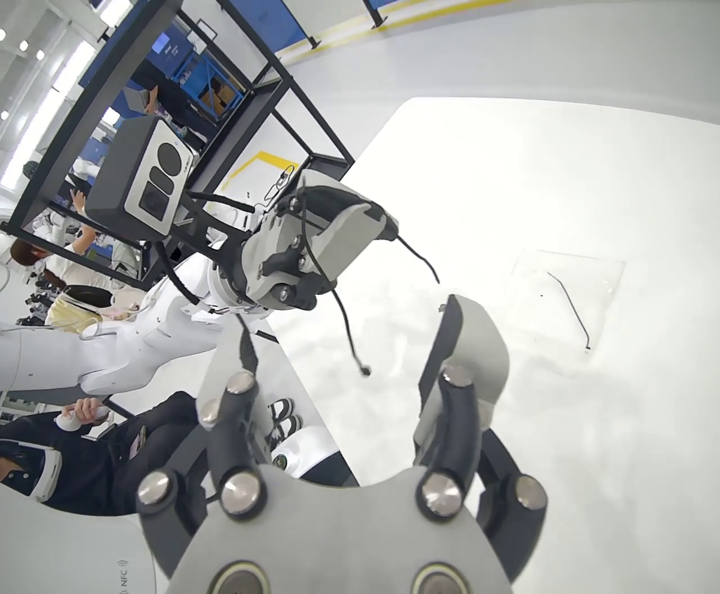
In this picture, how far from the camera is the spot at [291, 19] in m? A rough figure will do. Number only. 3.2
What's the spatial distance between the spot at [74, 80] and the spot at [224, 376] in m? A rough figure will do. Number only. 5.9
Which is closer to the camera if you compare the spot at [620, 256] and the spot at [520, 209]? spot at [620, 256]
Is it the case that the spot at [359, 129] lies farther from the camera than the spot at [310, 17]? no
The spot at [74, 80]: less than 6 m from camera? yes
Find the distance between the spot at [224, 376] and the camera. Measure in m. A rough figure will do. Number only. 0.1
